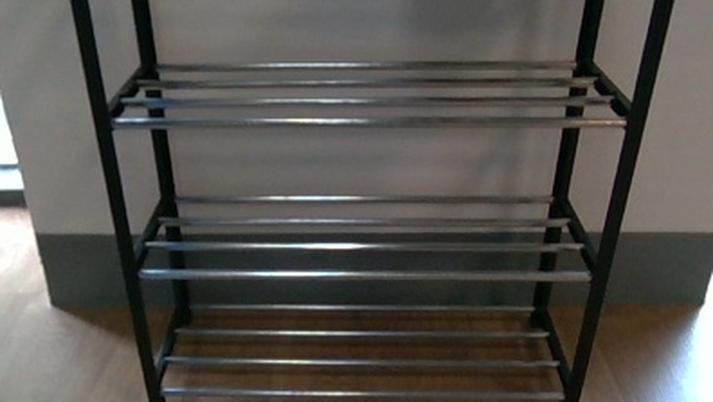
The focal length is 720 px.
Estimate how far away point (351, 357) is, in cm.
94.0
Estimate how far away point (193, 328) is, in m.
0.999
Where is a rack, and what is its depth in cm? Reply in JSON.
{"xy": [442, 345], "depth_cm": 96.2}
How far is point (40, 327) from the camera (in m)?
1.020
